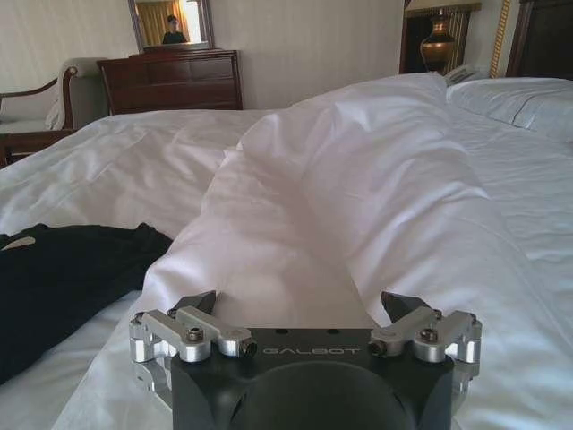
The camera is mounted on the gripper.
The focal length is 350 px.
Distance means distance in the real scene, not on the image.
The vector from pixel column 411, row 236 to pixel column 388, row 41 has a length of 3.54 metres.
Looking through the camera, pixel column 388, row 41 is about 3.33 metres away.
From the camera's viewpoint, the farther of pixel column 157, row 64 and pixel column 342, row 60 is pixel column 342, row 60.
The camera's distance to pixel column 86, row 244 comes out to 0.45 metres.
